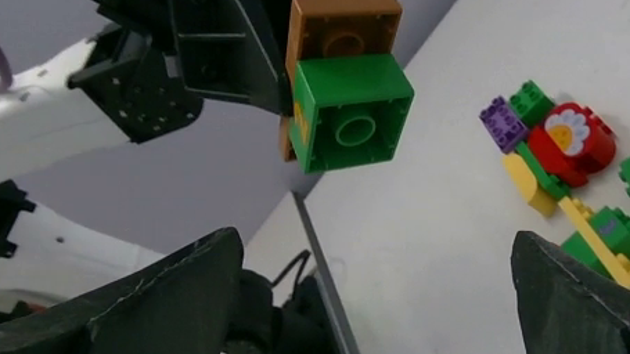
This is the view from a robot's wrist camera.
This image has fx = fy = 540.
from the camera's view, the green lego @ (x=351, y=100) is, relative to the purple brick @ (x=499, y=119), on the left.
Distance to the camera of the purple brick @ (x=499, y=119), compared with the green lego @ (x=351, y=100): farther.
